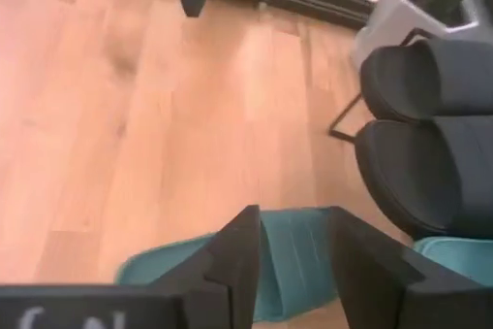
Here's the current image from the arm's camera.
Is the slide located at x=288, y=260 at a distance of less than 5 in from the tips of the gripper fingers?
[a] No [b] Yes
a
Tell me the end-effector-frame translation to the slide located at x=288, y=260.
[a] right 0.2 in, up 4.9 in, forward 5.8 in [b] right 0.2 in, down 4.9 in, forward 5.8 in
b
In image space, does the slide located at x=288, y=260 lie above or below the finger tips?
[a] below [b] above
a
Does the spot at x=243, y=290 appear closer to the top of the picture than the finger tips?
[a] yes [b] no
b
